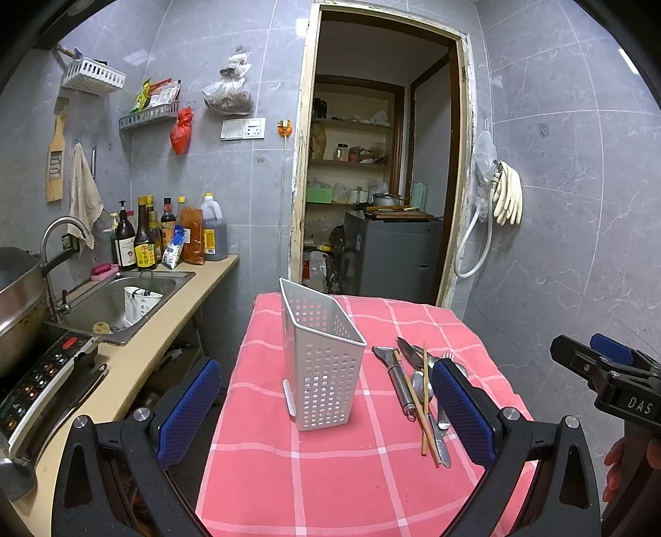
more distant: the open doorway at (372,186) or pixel (255,396): The open doorway at (372,186)
more distant: the white perforated utensil holder at (320,357) or the sink at (120,301): The sink
more distant: the red checked tablecloth at (330,462) or pixel (533,373): Pixel (533,373)
more distant: pixel (341,495) or the counter at (136,355): The counter at (136,355)
more distant: pixel (477,141) or pixel (490,457): Pixel (477,141)
more distant: pixel (181,250) or pixel (422,381): Pixel (181,250)
distance the open doorway at (372,186) to the white perforated utensil holder at (320,357): 2.195 m
